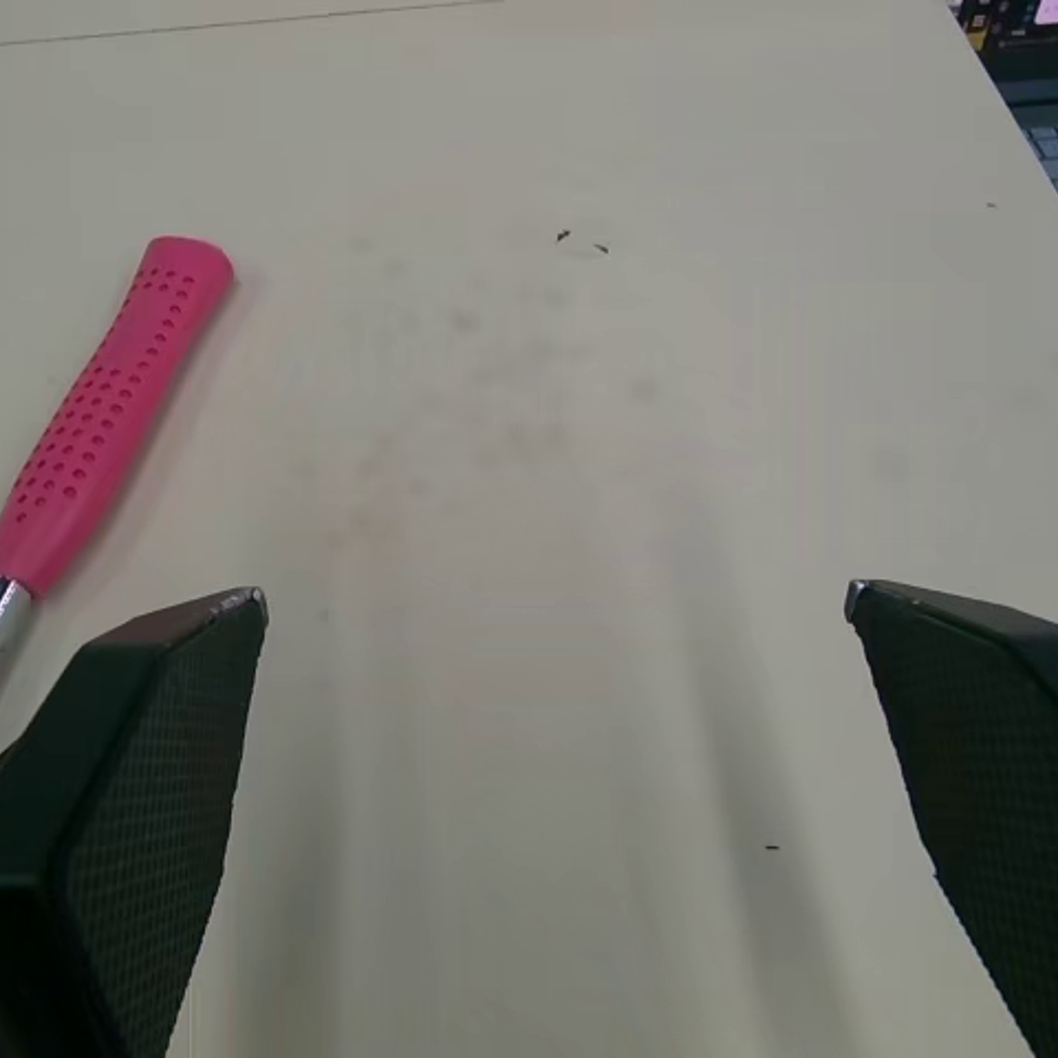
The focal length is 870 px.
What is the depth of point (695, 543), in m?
0.184
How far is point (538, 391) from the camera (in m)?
0.207
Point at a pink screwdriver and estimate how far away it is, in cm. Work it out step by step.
Pixel: (76, 472)
Edges: (0, 512), (75, 554)
Size in pixels = sqrt((75 - 0)^2 + (554 - 512)^2) = 86 px
Physical size ≈ 1.8 cm
Distance = focal length * physical size / size in pixels = 870 * 1.8 / 86 = 18.2 cm
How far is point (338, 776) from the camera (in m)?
0.161
